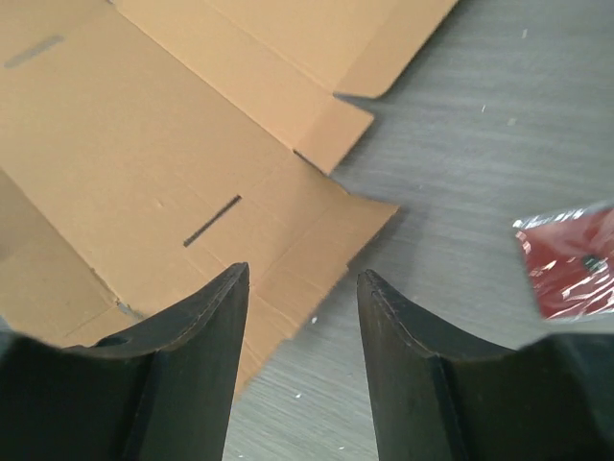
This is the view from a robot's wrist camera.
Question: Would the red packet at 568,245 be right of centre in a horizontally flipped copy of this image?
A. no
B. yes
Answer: A

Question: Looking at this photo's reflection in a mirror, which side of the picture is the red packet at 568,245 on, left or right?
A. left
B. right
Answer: A

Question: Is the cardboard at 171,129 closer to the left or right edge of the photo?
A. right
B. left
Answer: B

